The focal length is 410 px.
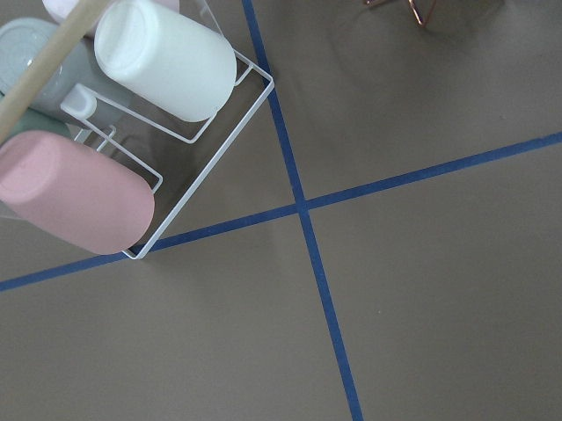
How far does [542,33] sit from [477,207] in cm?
18.2

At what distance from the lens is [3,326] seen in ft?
1.362

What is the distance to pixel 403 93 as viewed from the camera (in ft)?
1.315

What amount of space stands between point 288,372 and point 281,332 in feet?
0.122

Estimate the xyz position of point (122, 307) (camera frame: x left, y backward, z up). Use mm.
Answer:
(157, -406, -96)

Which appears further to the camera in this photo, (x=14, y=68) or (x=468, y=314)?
(x=468, y=314)

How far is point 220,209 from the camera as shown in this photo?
407 millimetres

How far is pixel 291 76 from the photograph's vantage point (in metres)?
0.413

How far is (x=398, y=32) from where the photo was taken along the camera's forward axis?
0.407m

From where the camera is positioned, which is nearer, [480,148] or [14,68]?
[14,68]

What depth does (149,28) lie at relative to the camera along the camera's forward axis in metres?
0.265

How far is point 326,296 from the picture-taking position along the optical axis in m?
0.388

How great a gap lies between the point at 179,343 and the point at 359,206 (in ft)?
0.717

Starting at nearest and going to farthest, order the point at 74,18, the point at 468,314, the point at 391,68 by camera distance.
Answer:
the point at 74,18 → the point at 468,314 → the point at 391,68

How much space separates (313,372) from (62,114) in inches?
11.93

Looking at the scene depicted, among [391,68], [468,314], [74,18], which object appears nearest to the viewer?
[74,18]

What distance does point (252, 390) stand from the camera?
1.268ft

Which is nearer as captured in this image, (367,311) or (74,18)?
(74,18)

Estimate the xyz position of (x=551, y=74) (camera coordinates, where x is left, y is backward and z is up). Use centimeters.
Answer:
(-25.8, -38.9, 13.0)

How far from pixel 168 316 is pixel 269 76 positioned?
257 mm

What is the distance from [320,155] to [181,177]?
14.1cm

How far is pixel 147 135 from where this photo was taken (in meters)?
0.420

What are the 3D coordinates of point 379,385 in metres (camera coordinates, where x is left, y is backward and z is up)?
(-0.091, -0.376, -0.162)
